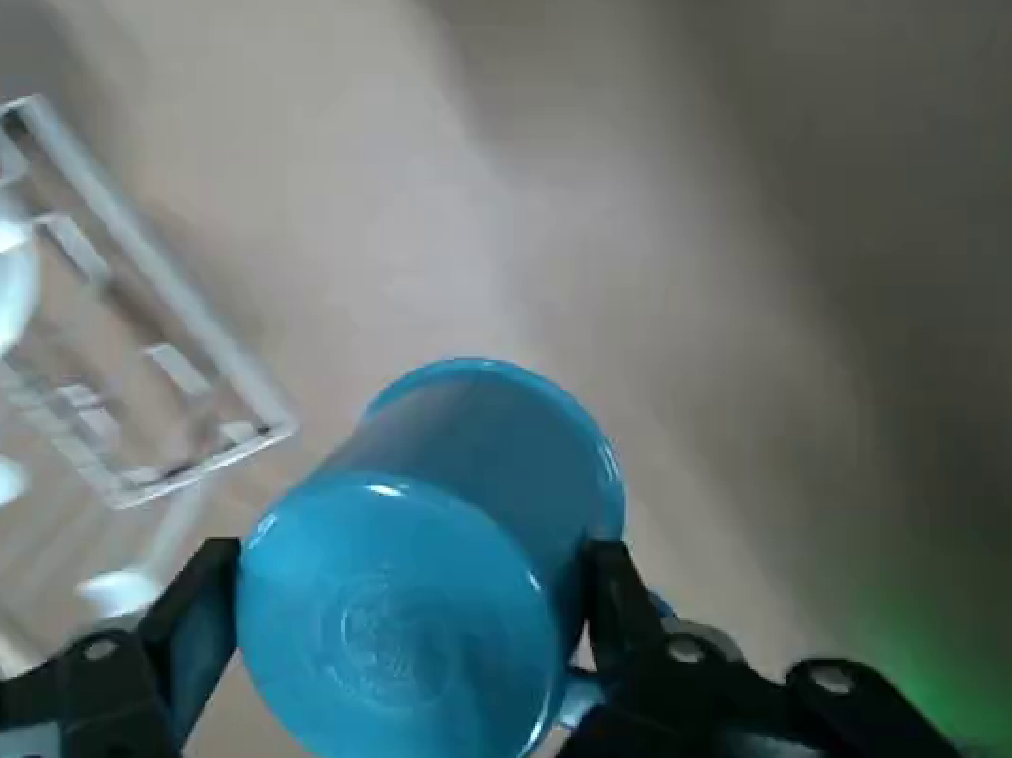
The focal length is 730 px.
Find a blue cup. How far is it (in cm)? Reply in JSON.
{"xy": [409, 602], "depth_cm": 12.7}
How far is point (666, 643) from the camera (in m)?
0.10
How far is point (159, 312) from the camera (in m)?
0.42
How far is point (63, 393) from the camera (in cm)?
45.2
